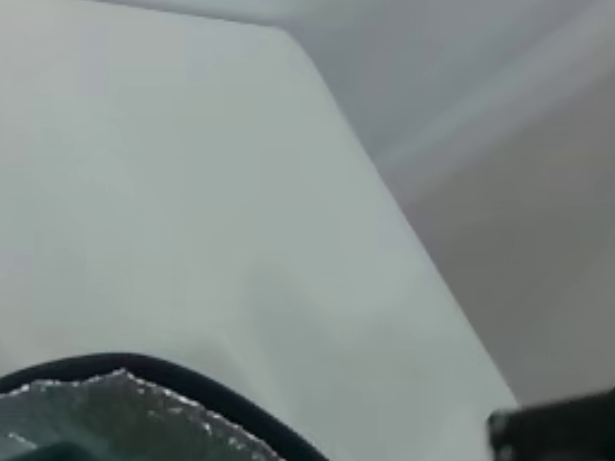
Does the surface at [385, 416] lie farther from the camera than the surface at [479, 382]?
no
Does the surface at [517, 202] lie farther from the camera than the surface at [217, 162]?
yes
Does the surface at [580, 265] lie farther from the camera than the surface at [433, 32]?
yes
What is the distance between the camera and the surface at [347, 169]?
0.859 metres
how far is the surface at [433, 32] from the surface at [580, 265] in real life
0.426 metres
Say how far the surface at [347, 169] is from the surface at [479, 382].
0.144 metres
